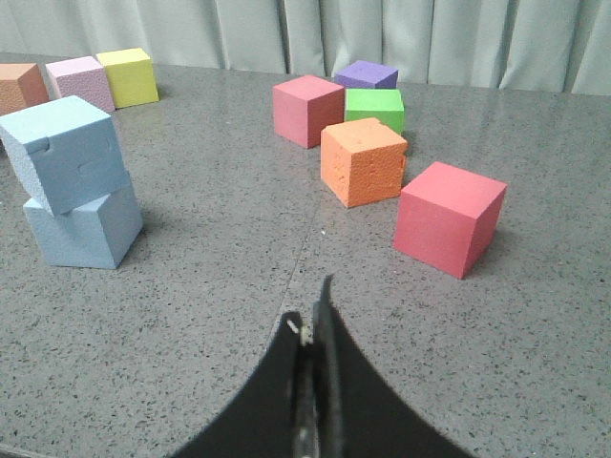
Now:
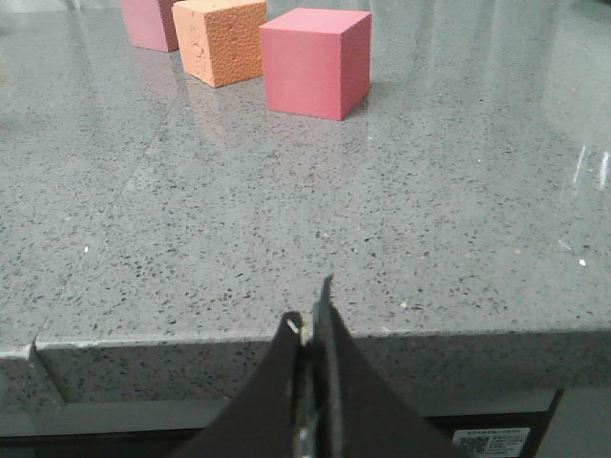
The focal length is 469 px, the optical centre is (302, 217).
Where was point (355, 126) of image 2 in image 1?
[474, 290]
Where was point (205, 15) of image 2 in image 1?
[353, 155]
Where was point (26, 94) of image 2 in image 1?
[190, 186]
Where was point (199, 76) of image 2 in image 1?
[334, 191]
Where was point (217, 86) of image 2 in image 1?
[349, 207]
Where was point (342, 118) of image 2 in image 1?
[462, 277]
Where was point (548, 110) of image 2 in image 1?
out of view
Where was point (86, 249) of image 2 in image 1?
hidden
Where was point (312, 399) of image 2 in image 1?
on the gripper
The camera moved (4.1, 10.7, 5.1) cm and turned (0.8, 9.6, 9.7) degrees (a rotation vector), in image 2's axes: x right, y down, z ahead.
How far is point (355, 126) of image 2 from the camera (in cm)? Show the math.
In image 1: (474, 290)
Lens distortion: small
Corrected for the turn = (474, 290) rotated by (-0.8, -9.6, -9.7) degrees = (400, 271)
Disparity in y = 271 − 126 = 145 px
Pixels from centre = 271 − 217 = 54 px
Depth = (focal length × move down − pixels from centre × move ahead) / disparity = (469 × 10.7 − 54 × 5.1) / 145 = (5018.3 − 275.4) / 145 = 4742.9 / 145 = 32.7 cm
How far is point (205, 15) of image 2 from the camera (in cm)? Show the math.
In image 1: (353, 155)
Lens distortion: small
Corrected for the turn = (353, 155) rotated by (-0.8, -9.6, -9.7) degrees = (264, 161)
Disparity in y = 161 − 15 = 146 px
Pixels from centre = 161 − 217 = -56 px
Depth = (focal length × move down − pixels from centre × move ahead) / disparity = (469 × 10.7 − (-56) × 5.1) / 146 = (5018.3 − (-285.6)) / 146 = 5303.9 / 146 = 36.3 cm
